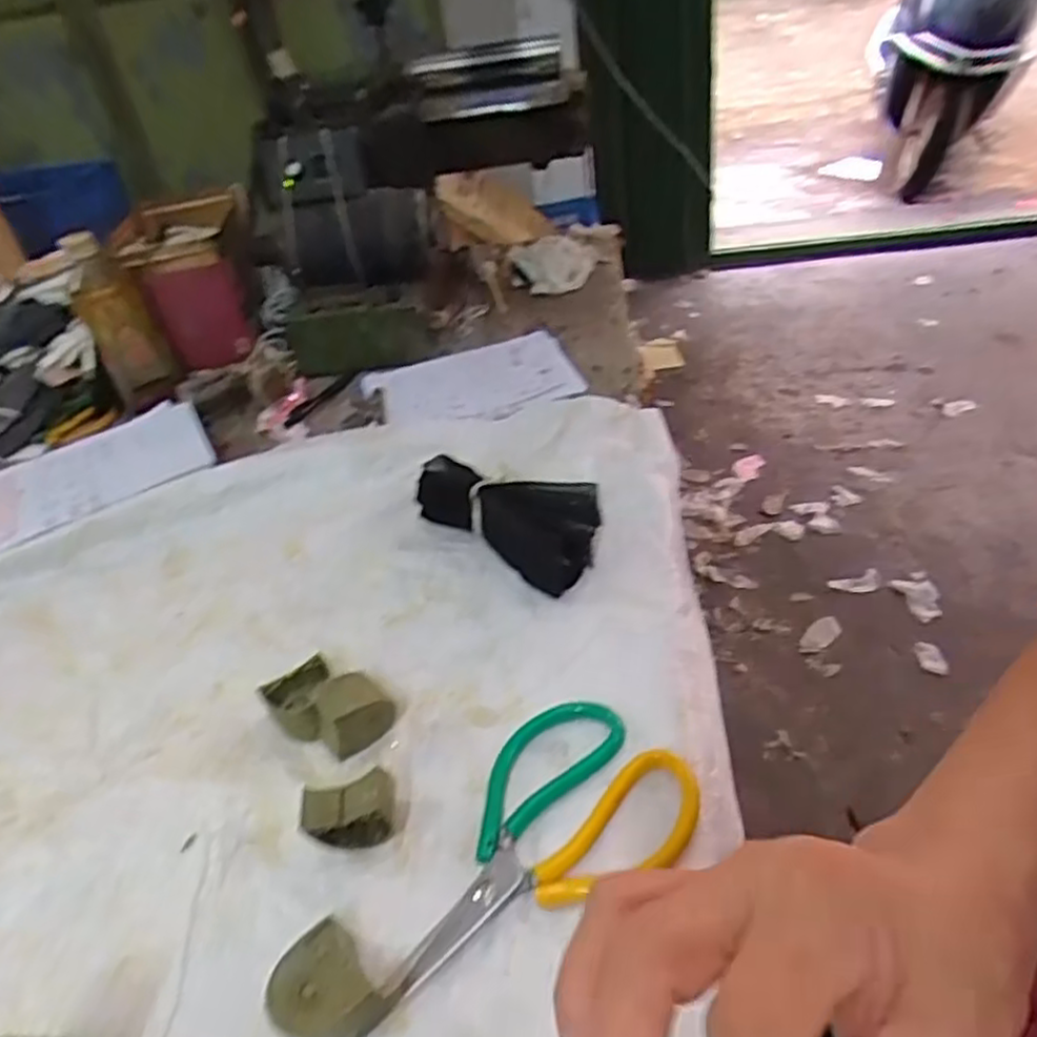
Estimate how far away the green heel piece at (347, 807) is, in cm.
39.9
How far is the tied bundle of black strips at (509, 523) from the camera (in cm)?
57.1
